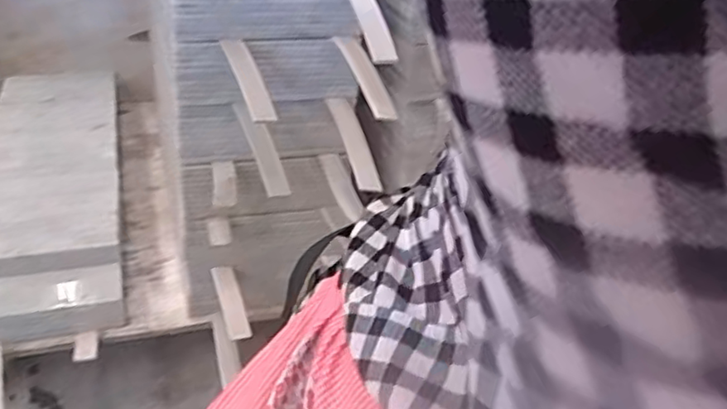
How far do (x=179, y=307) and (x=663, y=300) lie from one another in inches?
46.38

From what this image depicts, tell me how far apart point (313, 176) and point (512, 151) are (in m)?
1.028

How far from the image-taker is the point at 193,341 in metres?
1.399

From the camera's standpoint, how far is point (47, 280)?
3.665ft

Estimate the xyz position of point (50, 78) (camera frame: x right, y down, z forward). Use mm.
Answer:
(-902, -362, 1701)

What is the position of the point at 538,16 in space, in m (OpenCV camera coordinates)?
(0.023, -0.025, 0.086)

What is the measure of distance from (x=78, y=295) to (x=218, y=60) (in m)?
0.513

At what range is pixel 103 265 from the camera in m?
1.168

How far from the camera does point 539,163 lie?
0.311 feet

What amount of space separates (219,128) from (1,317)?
49.9cm

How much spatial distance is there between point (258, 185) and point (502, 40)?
1018 millimetres

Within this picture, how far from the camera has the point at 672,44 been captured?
0.254ft

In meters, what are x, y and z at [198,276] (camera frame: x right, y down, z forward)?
(-0.304, 0.130, 1.133)

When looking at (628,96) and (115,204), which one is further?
(115,204)

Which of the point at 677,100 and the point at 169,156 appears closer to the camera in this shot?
the point at 677,100

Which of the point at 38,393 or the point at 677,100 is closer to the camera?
the point at 677,100

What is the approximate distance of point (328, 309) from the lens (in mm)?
360

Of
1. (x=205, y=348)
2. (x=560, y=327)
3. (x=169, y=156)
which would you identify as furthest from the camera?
(x=169, y=156)

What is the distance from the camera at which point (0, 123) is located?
1.449m

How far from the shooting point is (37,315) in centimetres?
105.2

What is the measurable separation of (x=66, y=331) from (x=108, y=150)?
496 mm

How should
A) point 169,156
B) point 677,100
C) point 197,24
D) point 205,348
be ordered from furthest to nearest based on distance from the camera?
point 169,156 > point 205,348 > point 197,24 > point 677,100

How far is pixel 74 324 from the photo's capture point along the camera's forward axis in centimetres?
109.4
